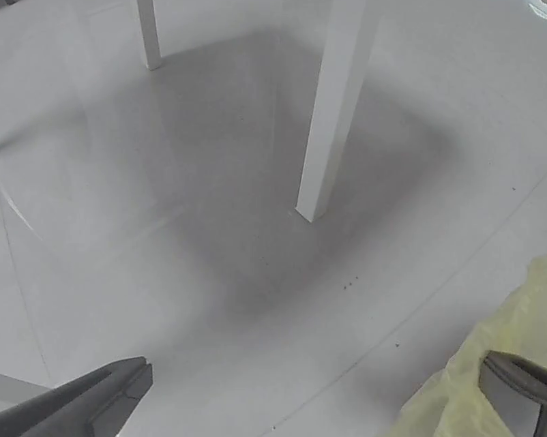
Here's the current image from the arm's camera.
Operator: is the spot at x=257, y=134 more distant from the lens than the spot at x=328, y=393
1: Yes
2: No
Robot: 1
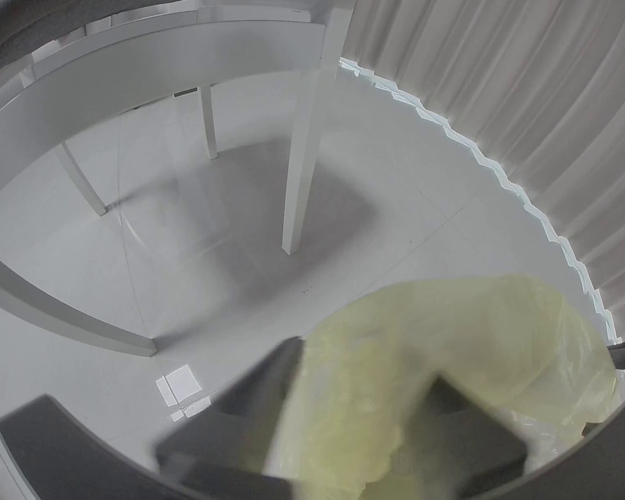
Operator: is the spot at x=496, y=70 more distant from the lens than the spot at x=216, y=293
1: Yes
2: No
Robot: 1
